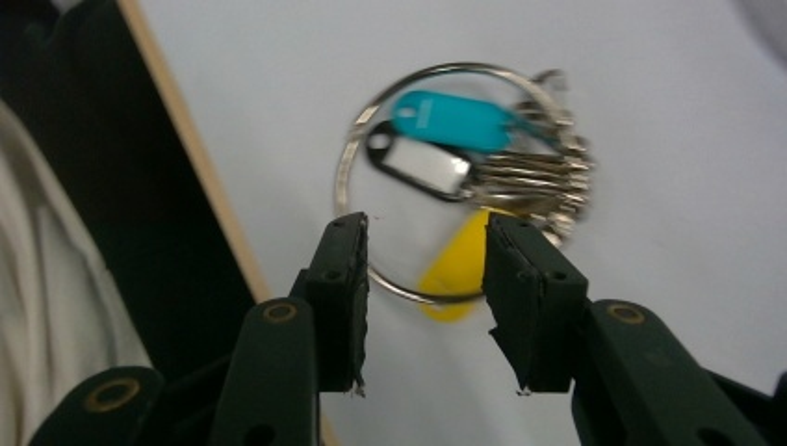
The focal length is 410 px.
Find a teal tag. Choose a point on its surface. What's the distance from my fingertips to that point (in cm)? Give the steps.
Where the fingertips would meet: at (424, 246), depth ≈ 11.2 cm
Teal tag: at (457, 121), depth ≈ 15.8 cm
Ahead = object depth - fingertip depth = 15.8 - 11.2 = 4.6 cm
Right of the fingertips ≈ 1.6 cm
Down from the fingertips ≈ -4.6 cm
Total distance = sqrt(ahead^2 + right^2 + down^2) = sqrt(4.6^2 + 1.6^2 + (-4.6)^2) = 6.7 cm
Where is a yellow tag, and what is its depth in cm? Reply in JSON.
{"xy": [451, 275], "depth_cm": 15.1}
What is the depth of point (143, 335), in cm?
23.6
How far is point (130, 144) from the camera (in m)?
0.247
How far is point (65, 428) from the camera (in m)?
0.048
